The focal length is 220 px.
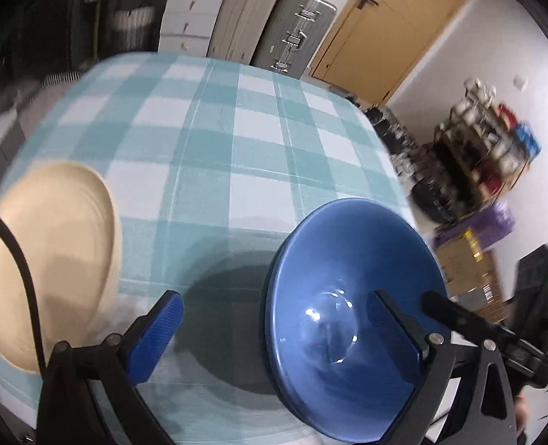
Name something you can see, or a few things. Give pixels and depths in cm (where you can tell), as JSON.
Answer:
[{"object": "shoe rack", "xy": [487, 139]}, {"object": "teal checked table", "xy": [212, 132], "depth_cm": 27.6}]

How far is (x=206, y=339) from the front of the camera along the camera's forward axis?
161mm

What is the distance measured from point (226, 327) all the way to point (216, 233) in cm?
9.0

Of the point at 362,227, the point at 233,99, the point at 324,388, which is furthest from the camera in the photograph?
the point at 233,99

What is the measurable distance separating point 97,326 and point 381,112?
7.007 feet

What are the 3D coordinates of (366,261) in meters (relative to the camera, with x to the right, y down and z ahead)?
(0.082, 0.034, 0.181)

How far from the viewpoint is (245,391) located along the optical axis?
0.15 metres

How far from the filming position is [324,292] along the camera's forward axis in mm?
180

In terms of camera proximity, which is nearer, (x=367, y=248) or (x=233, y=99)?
(x=367, y=248)

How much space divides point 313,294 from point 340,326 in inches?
1.62

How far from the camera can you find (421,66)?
56.07 inches

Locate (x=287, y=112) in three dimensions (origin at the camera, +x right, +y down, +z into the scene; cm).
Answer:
(2.3, -19.7, 36.4)

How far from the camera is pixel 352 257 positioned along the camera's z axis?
179 millimetres

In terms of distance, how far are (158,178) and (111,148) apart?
0.284ft

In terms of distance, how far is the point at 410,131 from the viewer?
170.6 centimetres

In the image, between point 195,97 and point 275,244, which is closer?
point 275,244

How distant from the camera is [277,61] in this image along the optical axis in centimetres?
114.7

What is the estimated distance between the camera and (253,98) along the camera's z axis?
0.35 meters
